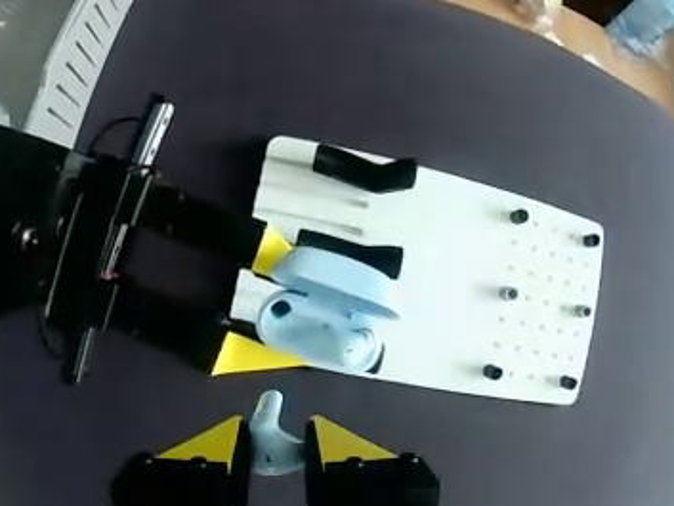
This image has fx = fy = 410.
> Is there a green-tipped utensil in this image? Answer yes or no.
No.
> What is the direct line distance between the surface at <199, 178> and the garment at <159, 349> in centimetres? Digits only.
No garment visible.
> How far away from the viewer does the surface at <161, 268> sit in centimetres? Digits only.
27.8
> Find the case and give the pixel.
<323, 319>
> Estimate the distance that separates the surface at <497, 388> and the surface at <237, 2>. Measure in centimetres. Digits only.
39.3
